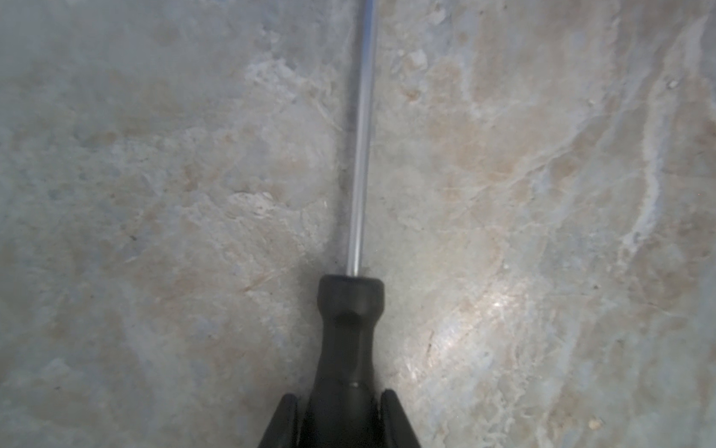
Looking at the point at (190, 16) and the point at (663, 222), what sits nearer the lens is the point at (190, 16).
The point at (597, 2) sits 115 mm from the camera.
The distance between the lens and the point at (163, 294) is 89 mm.
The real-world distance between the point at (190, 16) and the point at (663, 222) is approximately 179 mm.
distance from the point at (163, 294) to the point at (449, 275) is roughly 95 mm
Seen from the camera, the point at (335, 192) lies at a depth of 97 mm.
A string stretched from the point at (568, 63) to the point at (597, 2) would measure 24 mm.
